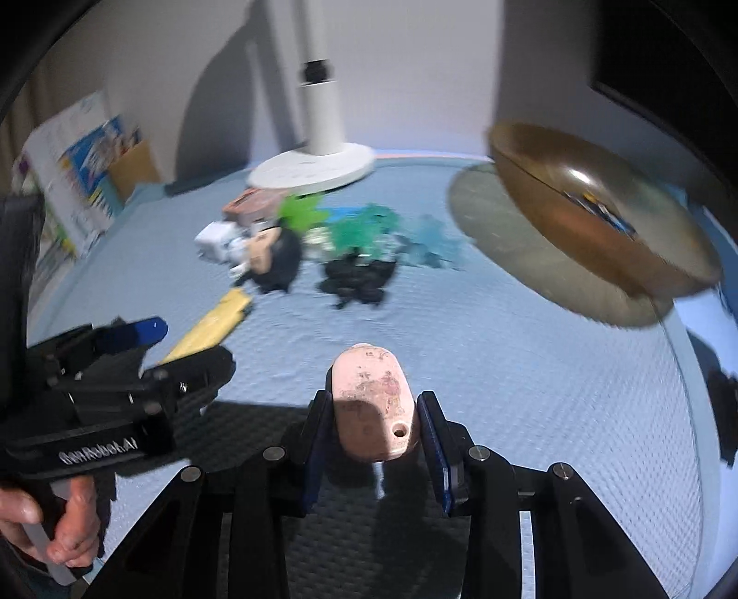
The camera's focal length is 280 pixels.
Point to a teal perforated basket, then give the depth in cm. I can't answer that: there isn't a teal perforated basket in the photo.
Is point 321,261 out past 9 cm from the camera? Yep.
